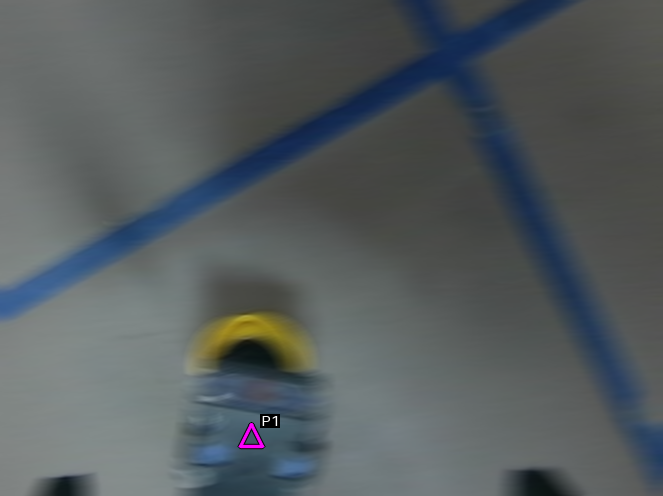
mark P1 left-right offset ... 0.9 centimetres left
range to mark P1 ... 19.7 centimetres
